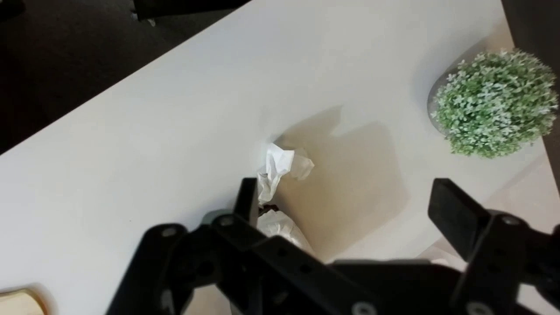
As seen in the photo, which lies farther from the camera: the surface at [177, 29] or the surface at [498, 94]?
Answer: The surface at [177, 29].
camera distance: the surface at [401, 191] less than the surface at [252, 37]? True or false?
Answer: False.
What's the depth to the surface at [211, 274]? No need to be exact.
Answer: ~0.12 metres.
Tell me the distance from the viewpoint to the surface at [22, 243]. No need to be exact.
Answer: ~0.36 metres.
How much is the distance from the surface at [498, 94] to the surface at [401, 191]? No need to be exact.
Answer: ~0.18 metres.
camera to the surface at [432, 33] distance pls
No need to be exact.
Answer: ~0.41 metres.
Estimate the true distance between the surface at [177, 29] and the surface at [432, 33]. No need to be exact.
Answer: ~0.83 metres.
